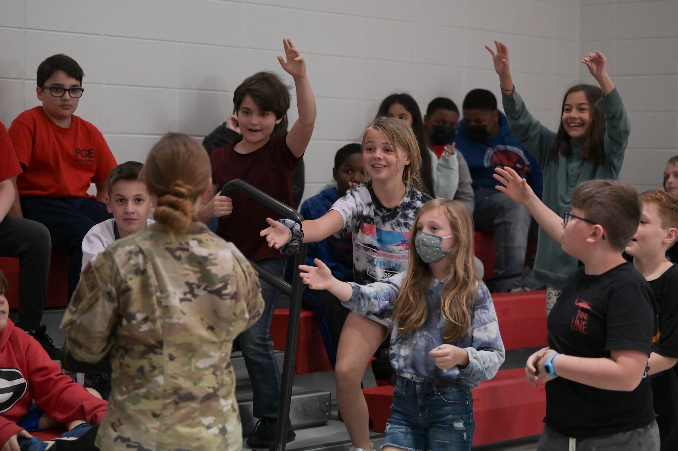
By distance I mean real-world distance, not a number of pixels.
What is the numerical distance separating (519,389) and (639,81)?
4849 millimetres

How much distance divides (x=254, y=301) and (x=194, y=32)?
5.07 metres

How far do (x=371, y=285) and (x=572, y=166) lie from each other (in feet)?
5.96

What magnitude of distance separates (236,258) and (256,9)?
558cm

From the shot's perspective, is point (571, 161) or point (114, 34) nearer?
point (571, 161)

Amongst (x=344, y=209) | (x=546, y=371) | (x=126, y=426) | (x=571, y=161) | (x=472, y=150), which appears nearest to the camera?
(x=126, y=426)

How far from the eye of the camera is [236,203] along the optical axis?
253 inches

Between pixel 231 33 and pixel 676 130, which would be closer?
pixel 231 33

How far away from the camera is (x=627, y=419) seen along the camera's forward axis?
390 centimetres

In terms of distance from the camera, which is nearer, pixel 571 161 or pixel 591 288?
pixel 591 288

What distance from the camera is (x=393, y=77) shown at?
9.91 meters

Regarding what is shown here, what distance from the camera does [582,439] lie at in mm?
3949

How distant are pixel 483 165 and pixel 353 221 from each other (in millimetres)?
4215

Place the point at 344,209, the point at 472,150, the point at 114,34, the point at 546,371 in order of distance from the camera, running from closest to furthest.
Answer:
1. the point at 546,371
2. the point at 344,209
3. the point at 114,34
4. the point at 472,150

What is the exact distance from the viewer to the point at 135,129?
8.09 meters

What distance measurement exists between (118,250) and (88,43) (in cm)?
471

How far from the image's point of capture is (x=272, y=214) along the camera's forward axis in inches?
256

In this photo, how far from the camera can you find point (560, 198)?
656 cm

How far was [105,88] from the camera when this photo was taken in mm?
7844

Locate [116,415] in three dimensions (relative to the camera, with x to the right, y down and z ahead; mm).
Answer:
(-475, 406, 3148)

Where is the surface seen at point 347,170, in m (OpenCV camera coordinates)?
(0.05, -0.29, 7.84)

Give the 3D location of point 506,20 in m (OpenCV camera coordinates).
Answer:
(1.24, -1.52, 10.94)

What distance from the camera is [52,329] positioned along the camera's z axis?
666cm
